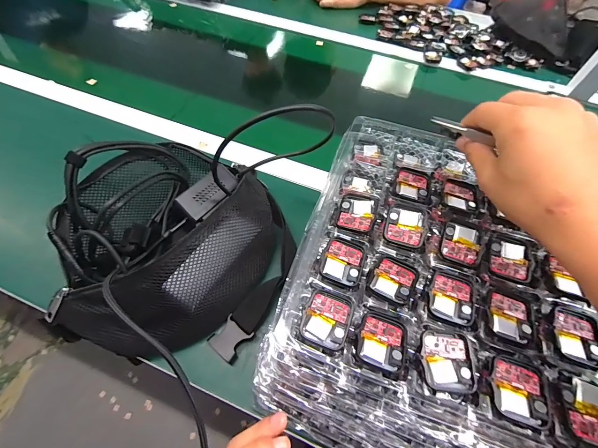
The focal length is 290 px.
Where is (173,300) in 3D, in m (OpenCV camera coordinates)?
(-0.123, 0.075, 0.286)

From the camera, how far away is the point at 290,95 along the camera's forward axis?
1201mm

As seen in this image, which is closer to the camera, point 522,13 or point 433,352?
point 433,352

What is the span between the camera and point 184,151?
0.398 metres

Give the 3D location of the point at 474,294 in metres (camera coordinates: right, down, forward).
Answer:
(0.151, 0.061, 0.252)

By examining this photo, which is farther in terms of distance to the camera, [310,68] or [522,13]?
[310,68]

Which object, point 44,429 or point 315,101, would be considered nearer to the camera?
point 44,429

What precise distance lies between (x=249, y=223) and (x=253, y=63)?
1.685m

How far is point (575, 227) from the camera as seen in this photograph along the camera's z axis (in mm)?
188

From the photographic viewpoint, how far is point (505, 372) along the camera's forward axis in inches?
8.66

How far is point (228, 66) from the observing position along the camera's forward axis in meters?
1.703

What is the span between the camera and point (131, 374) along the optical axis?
0.907 metres

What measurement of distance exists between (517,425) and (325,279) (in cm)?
17.1

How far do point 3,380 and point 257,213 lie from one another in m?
1.119

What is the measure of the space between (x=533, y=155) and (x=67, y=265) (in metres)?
0.428

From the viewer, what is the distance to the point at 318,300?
242mm

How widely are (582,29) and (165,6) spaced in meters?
1.010

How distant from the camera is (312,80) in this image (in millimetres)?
1151

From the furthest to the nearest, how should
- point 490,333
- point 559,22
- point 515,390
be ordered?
point 559,22 → point 490,333 → point 515,390

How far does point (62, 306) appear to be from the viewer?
30.6 cm

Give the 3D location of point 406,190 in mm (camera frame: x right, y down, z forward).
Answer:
(114, -36, 310)

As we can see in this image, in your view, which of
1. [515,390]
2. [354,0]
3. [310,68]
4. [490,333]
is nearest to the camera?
[515,390]

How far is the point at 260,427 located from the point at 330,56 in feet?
3.803
